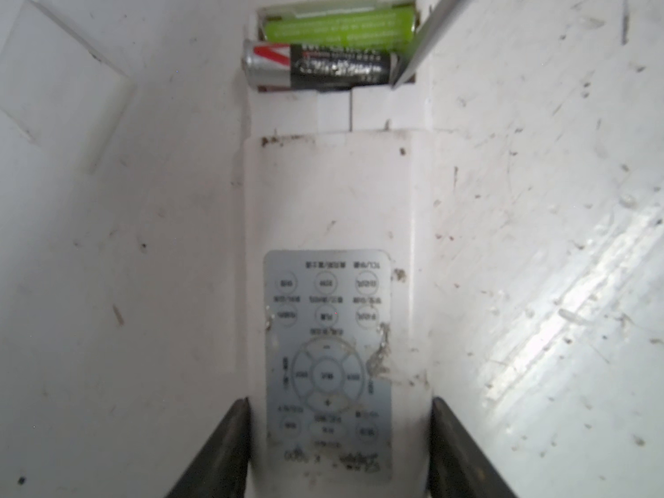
Question: Tell me the distance from the viewpoint to the bench at pixel column 561, row 259.
Answer: It's about 8.3 cm away.

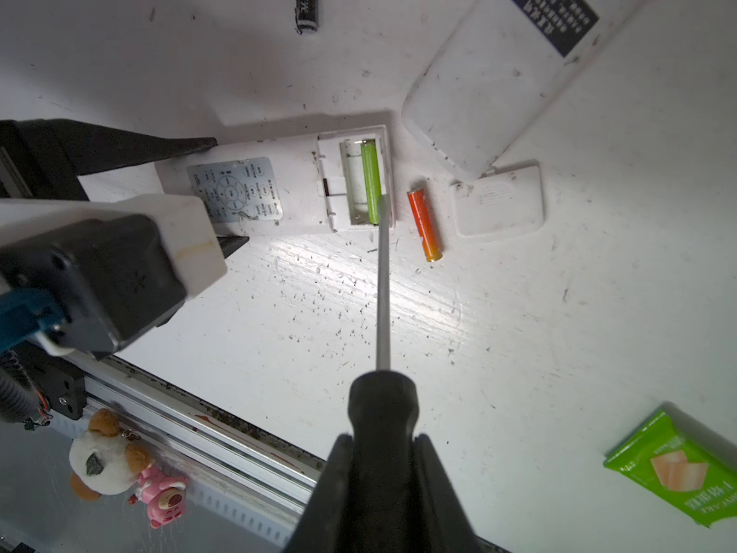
Question: Tell me the distance from the viewpoint to the green battery at pixel column 371, row 182.
Answer: It's about 17.8 cm away.

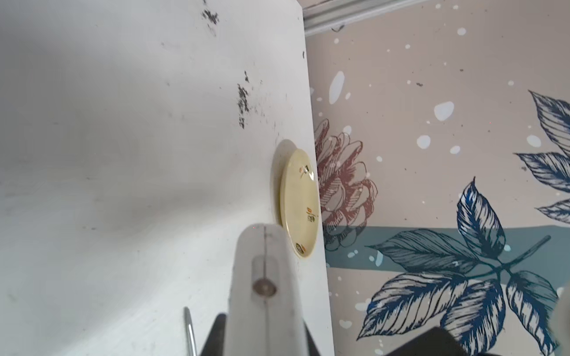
Question: Tell me the distance from the viewpoint to the yellow plate at pixel column 298, row 201.
Answer: It's about 47.9 cm away.

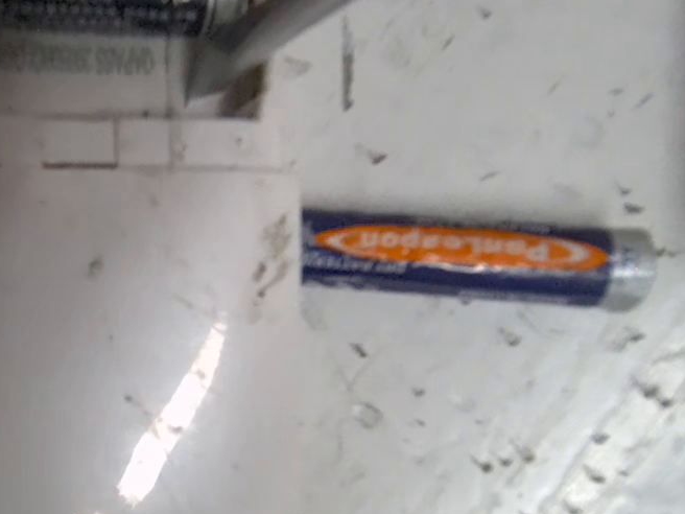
Question: Tell me the distance from the viewpoint to the spot at column 373, row 48.
Answer: It's about 10.5 cm away.

